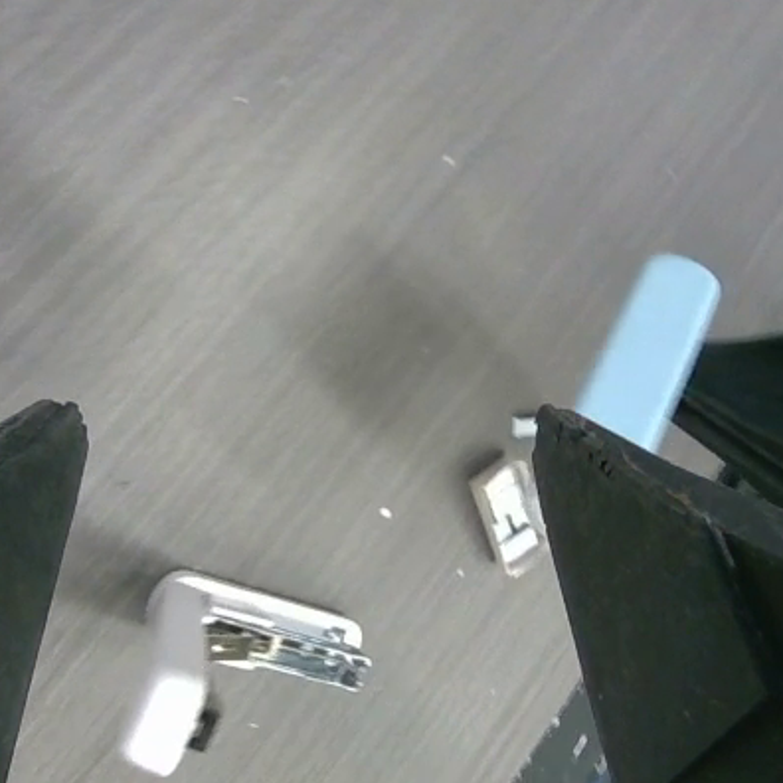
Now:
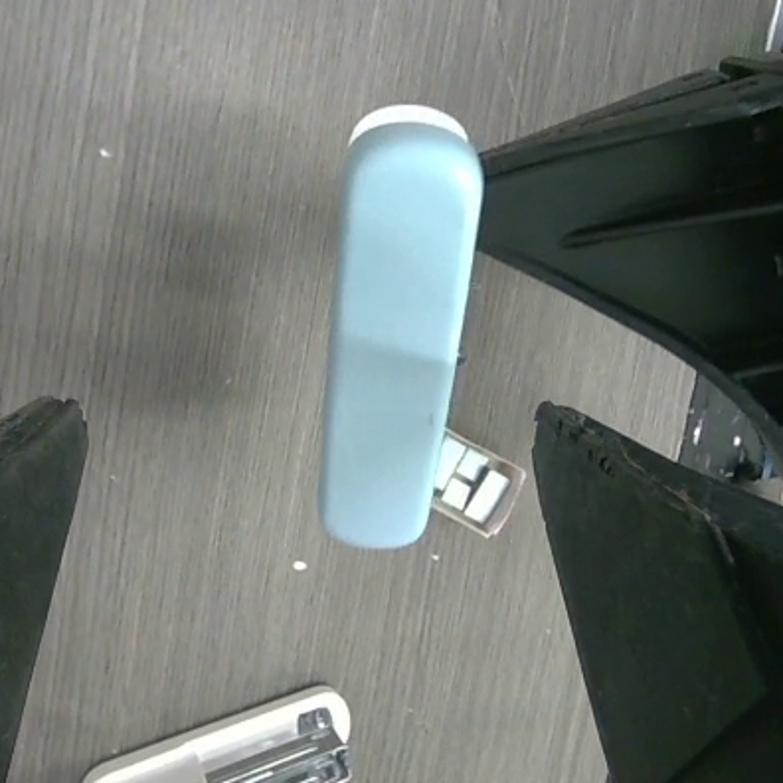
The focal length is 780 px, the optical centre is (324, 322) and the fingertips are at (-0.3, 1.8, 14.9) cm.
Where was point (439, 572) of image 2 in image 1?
[455, 586]
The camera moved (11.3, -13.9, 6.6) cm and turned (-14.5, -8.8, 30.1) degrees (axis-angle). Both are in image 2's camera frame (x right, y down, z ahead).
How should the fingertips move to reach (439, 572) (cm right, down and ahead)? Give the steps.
Match in image 1: (455, 586)
Lens distortion: small
Corrected for the turn = (455, 586) rotated by (14.5, 8.8, -30.1) degrees = (637, 263)
Parallax in y = 263 - 572 = -309 px
Pixels from centre = 263 - 322 = -59 px
Depth = (focal length * move down - pixels from centre * move ahead) / parallax = (780 * (-13.9) - (-59) * 6.6) / (-309) = (-10842 - (-389.4)) / (-309) = -10452.6 / (-309) = 33.8 cm
Right of the camera = (x - centre x) * depth / focal length = (439 - 324) * 33.8 / 780 = 5.0 cm
Down from the camera = (y - centre y) * depth / focal length = (572 - 322) * 33.8 / 780 = 10.8 cm
From the fingertips = (right, down, depth) - fingertips = (5.0, 10.8, 33.8) - (-0.3, 1.8, 14.9) = (5.3, 9.0, 18.9) cm
Is that point where the fingertips would close? no
